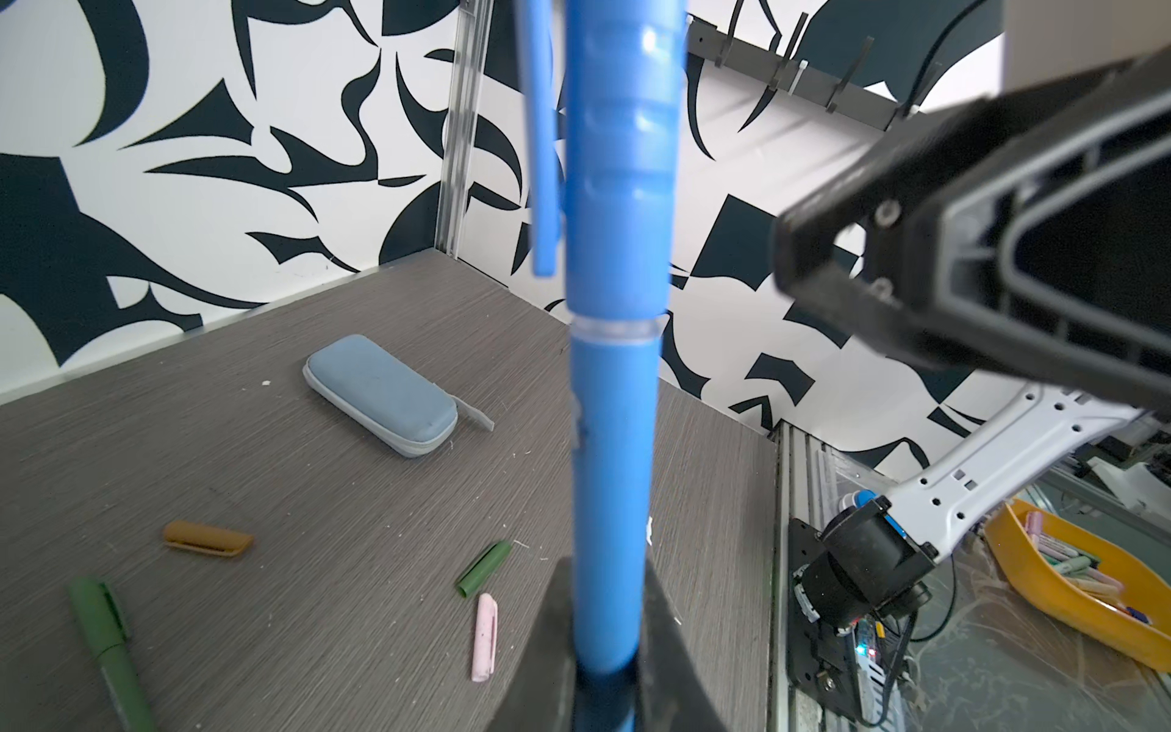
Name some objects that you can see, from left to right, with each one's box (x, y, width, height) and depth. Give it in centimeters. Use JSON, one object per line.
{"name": "brown pen cap", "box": [163, 520, 91, 37], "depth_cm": 31.6}
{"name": "green pen cap", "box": [456, 540, 56, 58], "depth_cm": 38.3}
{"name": "pink pen cap", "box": [471, 593, 27, 90], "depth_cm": 32.8}

